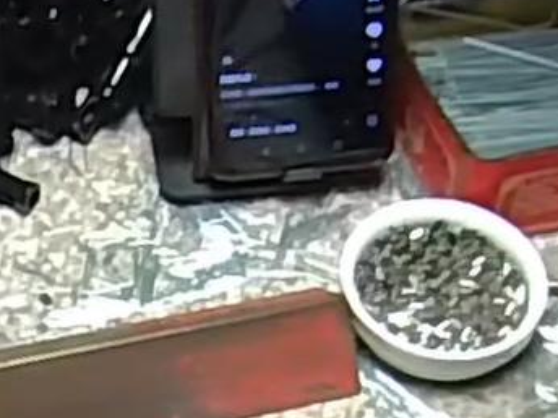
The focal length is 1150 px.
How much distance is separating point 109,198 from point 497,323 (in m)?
0.17

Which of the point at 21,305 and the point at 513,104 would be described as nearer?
the point at 21,305

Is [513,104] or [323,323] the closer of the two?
[323,323]

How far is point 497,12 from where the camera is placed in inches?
20.79

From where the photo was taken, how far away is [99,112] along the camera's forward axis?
505 mm

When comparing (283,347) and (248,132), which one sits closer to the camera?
(283,347)

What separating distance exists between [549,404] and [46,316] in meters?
0.19

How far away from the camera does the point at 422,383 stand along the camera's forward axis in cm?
43.1

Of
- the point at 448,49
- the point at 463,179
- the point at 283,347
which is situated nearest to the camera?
the point at 283,347

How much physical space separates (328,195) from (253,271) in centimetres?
5.2

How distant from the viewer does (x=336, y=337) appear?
424 mm

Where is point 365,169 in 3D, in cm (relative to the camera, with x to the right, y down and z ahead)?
(3.6, -1.7, 49.0)

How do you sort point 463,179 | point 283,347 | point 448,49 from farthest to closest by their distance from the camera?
point 448,49 > point 463,179 > point 283,347

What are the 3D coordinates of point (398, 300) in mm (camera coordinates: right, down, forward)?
(44, 34, 442)

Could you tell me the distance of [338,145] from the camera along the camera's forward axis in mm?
473

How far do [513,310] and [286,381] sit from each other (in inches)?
3.38

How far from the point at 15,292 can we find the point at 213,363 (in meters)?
0.09

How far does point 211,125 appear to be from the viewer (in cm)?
46.5

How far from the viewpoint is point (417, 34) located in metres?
0.52

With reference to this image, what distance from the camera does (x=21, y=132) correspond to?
0.51 meters

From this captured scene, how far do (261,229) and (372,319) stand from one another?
0.243 feet

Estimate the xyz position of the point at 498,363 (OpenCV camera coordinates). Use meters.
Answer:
(0.076, 0.054, 0.421)

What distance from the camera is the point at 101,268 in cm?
46.1
